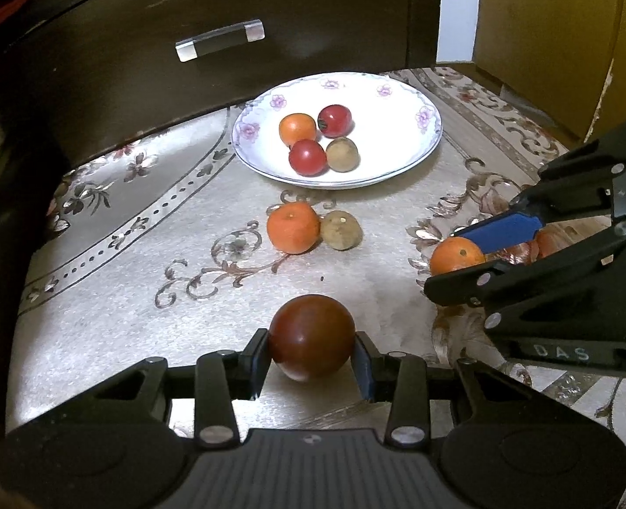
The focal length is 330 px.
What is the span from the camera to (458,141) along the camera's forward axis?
0.28 m

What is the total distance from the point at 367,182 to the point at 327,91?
0.533 ft

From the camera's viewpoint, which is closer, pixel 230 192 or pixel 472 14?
pixel 230 192

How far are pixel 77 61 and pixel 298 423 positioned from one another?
0.38 metres

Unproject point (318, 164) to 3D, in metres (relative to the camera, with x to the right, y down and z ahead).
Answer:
(0.004, -0.069, 0.243)

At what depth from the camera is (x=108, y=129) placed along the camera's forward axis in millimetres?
301

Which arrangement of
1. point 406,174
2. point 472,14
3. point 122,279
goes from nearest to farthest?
point 122,279 < point 406,174 < point 472,14

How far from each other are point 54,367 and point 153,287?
105 millimetres

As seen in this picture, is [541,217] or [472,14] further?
[472,14]

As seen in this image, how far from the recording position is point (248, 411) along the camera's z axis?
15.9cm

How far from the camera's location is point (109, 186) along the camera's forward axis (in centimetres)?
29.3

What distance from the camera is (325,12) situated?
28.3 centimetres

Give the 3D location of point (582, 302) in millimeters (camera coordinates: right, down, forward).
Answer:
(78, 13, 70)

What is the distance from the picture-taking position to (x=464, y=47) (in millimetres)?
739

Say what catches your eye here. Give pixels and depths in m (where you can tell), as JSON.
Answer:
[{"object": "white flowered plate", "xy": [396, 102], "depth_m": 0.289}, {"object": "brown fruit", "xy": [340, 230], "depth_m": 0.203}, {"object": "yellow panel", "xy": [541, 24]}, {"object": "patterned cloth", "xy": [134, 290], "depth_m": 0.213}, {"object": "dark red tomato", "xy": [311, 335], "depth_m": 0.131}, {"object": "orange", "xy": [457, 255], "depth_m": 0.156}]

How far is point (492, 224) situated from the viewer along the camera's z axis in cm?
14.9

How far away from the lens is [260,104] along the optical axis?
0.968ft

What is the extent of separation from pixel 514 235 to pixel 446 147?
0.524ft
